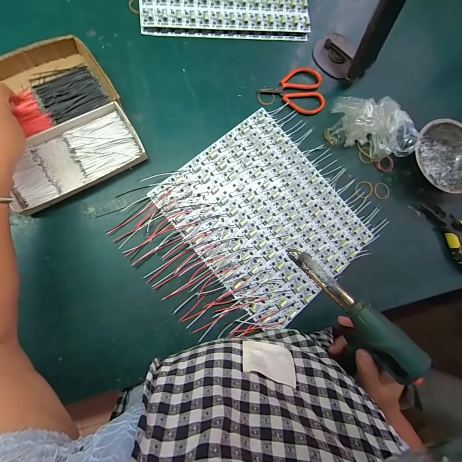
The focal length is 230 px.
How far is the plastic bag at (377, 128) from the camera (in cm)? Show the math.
Edge pixels: (325, 131), (418, 131)
Real span: about 15.2 cm
Span in pixels = 418 - 325 = 93 px
Distance = focal length * real span / span in pixels = 230 * 15.2 / 93 = 37.6 cm
